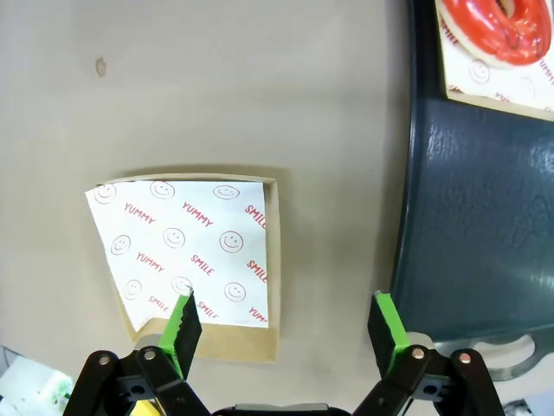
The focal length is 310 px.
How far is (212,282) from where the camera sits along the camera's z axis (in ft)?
0.803

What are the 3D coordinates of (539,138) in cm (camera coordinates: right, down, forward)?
(20.7, -6.1, 18.1)

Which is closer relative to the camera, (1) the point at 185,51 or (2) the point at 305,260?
(1) the point at 185,51

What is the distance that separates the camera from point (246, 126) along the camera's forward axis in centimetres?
20.8

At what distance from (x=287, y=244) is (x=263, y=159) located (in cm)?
6.5

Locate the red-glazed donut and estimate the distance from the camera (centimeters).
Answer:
[501, 29], 13.3 centimeters

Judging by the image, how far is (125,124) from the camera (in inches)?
8.41

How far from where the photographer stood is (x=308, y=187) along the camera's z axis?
0.709ft

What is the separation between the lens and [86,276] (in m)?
0.259

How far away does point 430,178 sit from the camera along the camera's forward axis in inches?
7.89

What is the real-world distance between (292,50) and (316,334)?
22.0cm

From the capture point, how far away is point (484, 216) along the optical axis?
0.204m

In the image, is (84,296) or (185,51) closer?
(185,51)

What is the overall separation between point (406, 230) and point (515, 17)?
17.0 centimetres

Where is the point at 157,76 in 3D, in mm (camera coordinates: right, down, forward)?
(-86, -100, 201)

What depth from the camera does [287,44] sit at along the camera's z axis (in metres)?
0.188

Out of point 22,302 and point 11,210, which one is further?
point 22,302

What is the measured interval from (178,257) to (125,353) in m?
0.147

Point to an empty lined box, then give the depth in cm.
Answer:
(225, 345), 24.4 cm
